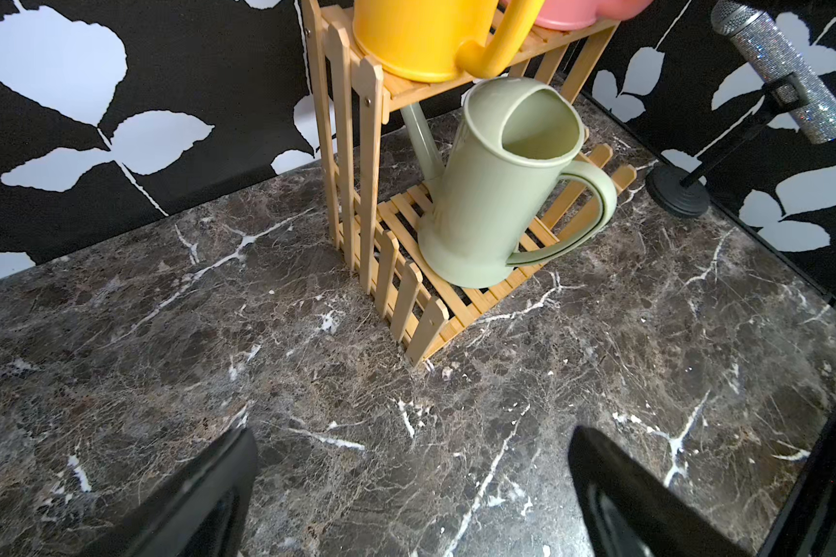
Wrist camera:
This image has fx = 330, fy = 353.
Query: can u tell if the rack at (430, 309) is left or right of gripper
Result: right
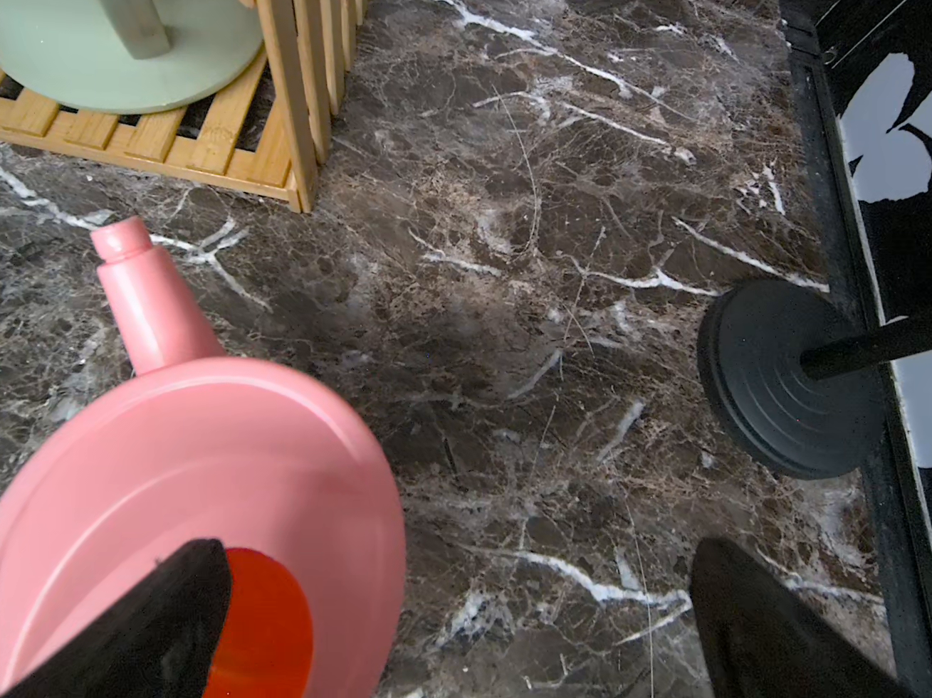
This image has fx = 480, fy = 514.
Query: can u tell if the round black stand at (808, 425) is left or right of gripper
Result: right
